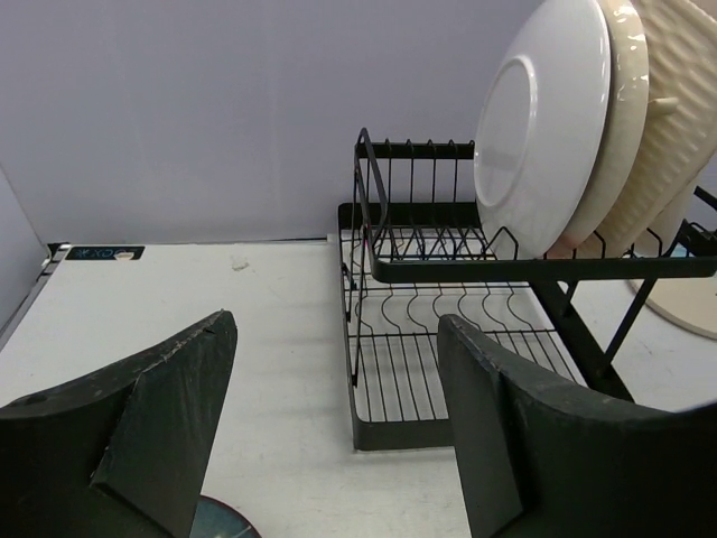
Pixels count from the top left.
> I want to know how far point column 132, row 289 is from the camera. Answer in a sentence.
From where the picture was taken, point column 132, row 289 is about 0.618 m away.
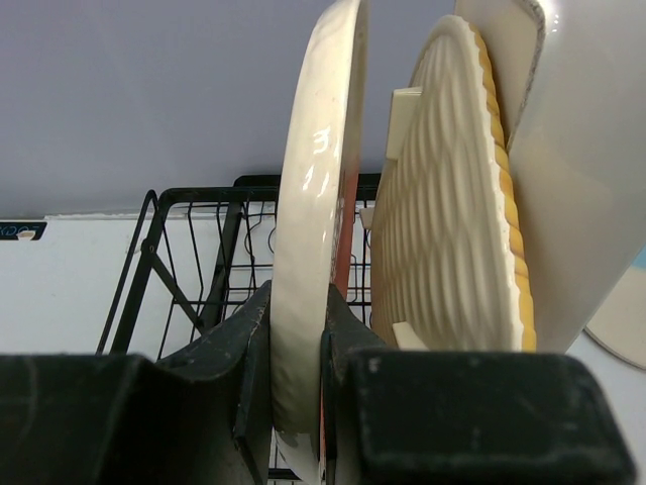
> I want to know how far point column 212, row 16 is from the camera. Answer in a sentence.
From where the picture was taken, point column 212, row 16 is about 0.392 m away.
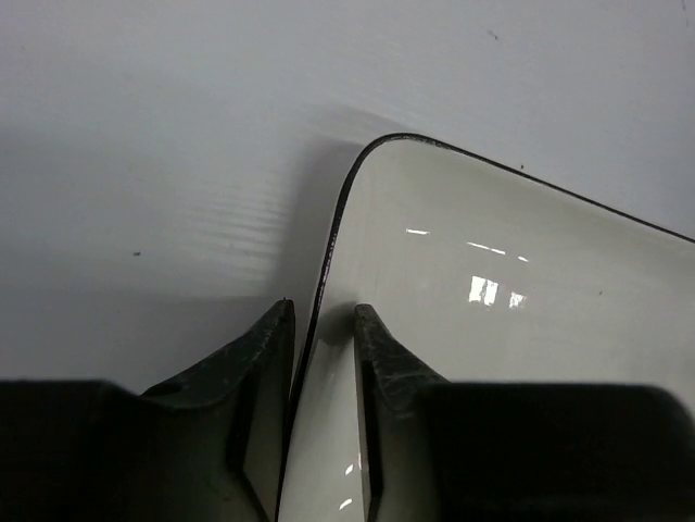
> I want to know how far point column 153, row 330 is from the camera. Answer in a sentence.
From where the picture was taken, point column 153, row 330 is about 0.139 m away.
